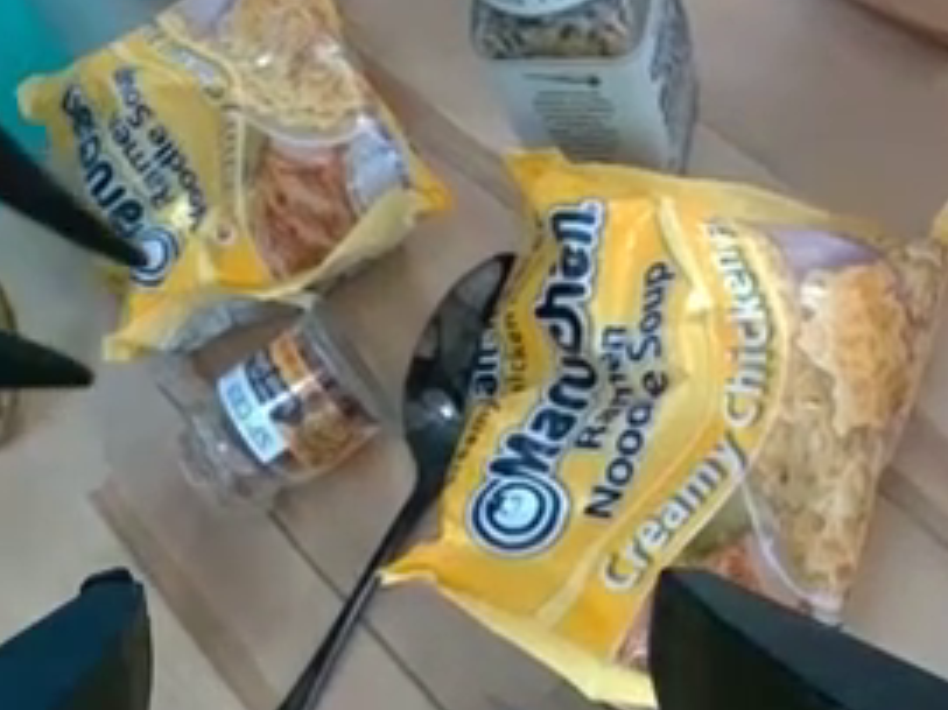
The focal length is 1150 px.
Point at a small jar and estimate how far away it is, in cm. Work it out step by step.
Pixel: (281, 417)
Edge pixels: (183, 443), (369, 381)
Size in the image = √((369 - 183)² + (443 - 381)²) = 196 px
Actual size ≈ 5.7 cm
Distance = focal length × actual size / size in the image = 1150 × 5.7 / 196 = 33.4 cm
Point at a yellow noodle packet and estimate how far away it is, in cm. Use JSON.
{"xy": [711, 330], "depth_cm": 25.9}
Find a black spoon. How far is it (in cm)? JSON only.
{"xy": [439, 375], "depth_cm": 32.4}
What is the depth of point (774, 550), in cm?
25.7
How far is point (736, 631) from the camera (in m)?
0.090
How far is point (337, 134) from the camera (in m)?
0.334
